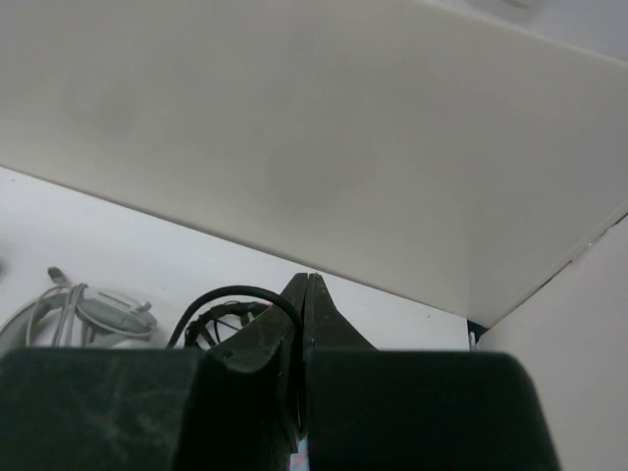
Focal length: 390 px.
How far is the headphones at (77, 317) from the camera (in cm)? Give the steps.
Real size ≈ 19.3 cm
Edge pixels: (7, 321), (149, 313)
Size in the image = √((149 - 7)² + (321 - 313)²) = 142 px
Distance = focal length × real size / size in the image = 390 × 19.3 / 142 = 53.0 cm
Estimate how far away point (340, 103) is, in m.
0.523
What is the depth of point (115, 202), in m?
0.766
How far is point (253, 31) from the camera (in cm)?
47.4
